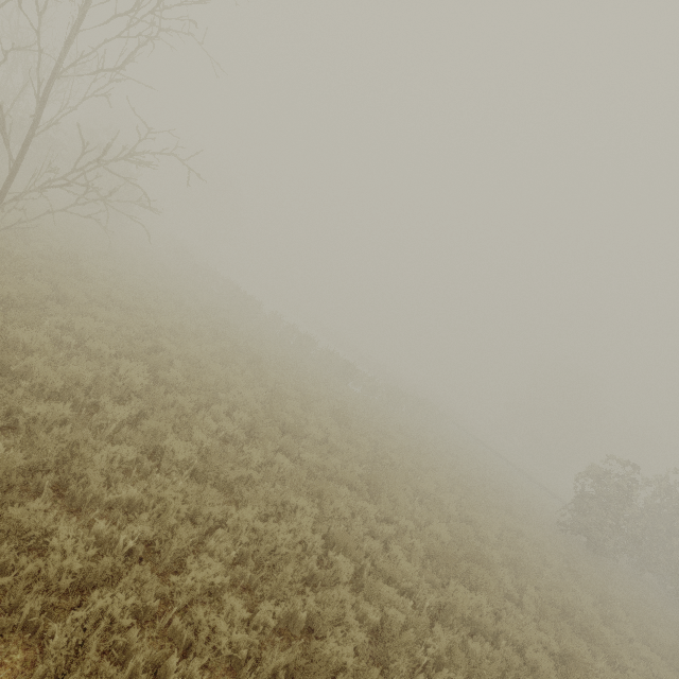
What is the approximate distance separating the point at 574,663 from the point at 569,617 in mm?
2887

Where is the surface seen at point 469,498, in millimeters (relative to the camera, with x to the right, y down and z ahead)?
(5999, 7322, 15672)

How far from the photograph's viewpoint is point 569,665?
7164 mm

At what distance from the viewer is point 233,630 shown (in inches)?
149

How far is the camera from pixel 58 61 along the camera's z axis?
30.7 feet

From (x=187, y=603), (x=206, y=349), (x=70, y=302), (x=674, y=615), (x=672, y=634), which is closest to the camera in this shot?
(x=187, y=603)

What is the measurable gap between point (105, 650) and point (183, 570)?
3.72 ft

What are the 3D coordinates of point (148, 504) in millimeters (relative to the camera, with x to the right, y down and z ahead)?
(-2783, 2397, 4934)

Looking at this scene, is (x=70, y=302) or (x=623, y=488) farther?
(x=623, y=488)

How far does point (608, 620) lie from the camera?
1109 centimetres

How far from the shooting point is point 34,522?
12.4 ft

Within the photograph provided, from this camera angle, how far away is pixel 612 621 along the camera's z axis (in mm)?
10992

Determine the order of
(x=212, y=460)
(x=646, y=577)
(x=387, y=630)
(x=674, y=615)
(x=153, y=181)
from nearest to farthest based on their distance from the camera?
(x=387, y=630) < (x=212, y=460) < (x=674, y=615) < (x=646, y=577) < (x=153, y=181)

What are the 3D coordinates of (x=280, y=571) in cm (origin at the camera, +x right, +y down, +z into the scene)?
(-90, 353, 517)

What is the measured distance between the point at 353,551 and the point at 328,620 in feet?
4.73

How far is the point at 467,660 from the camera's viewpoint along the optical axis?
5.78 meters

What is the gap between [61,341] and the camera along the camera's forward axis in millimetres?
7973

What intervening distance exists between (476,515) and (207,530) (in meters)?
10.7

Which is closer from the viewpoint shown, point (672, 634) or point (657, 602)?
point (672, 634)

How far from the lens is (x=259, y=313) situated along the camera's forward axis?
28.1m

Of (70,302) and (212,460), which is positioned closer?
(212,460)
